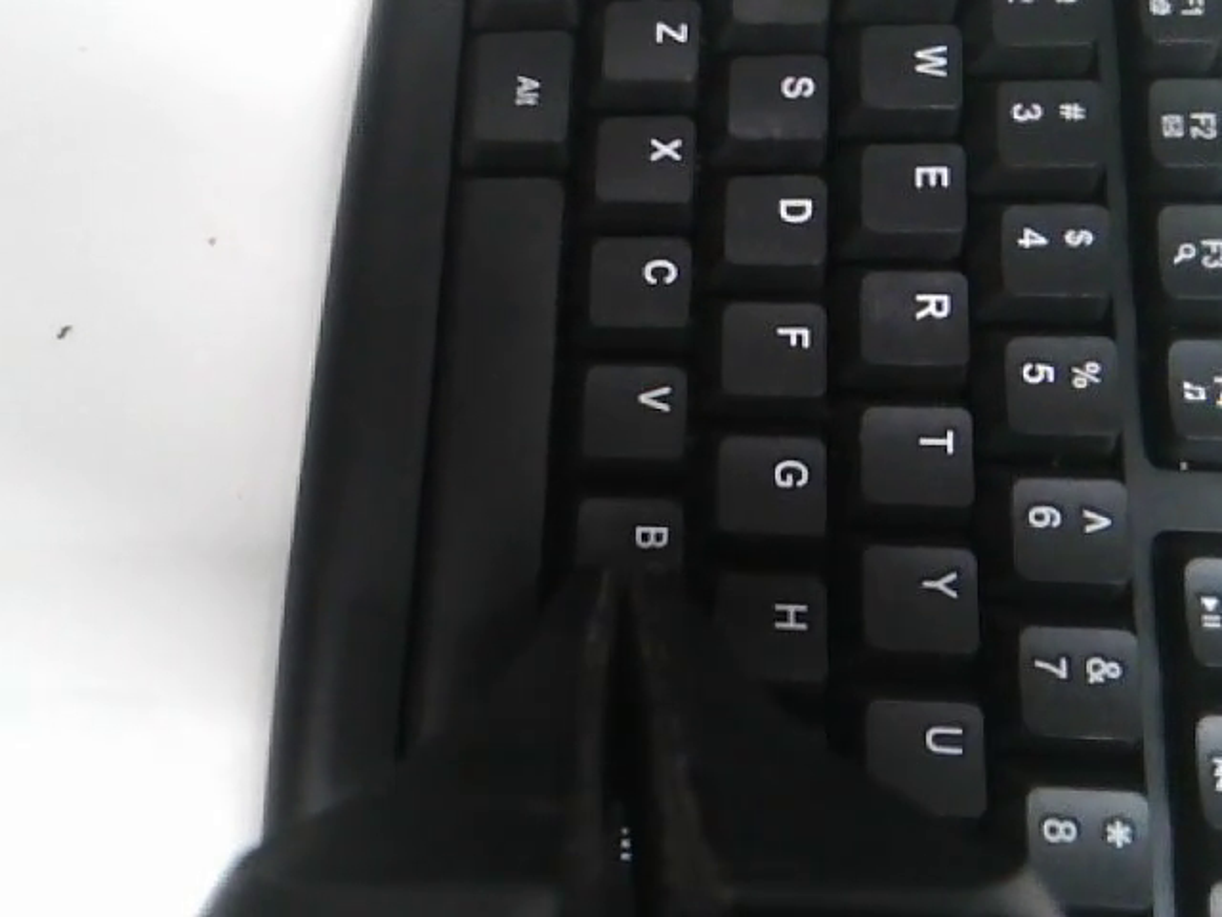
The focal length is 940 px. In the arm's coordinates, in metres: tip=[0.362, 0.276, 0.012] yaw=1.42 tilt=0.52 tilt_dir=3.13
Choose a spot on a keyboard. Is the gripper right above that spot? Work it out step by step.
Keyboard: pixel (812, 306)
Where the gripper would land: (623, 681)
Offset right in the picture ≈ 0.026 m
Offset up in the picture ≈ 0.051 m
Picture right, in the arm's axes = (cos(yaw), sin(yaw)) = (cos(1.42), sin(1.42)) = (0.150, 0.989)
Picture up, in the arm's axes = (-sin(yaw), cos(yaw)) = (-0.989, 0.150)
Move = offset right × picture right + offset up × picture up = 0.026 × (0.150, 0.989) + 0.051 × (-0.989, 0.150) = (-0.047, 0.033) m
New position = tip + move = (0.362, 0.276) + (-0.047, 0.033) = (0.315, 0.309) m
Length of the move = √((-0.047)² + 0.033²) = 0.057 m
Lined up (within 0.02 m)? 0.057 ≥ 0.02, so no
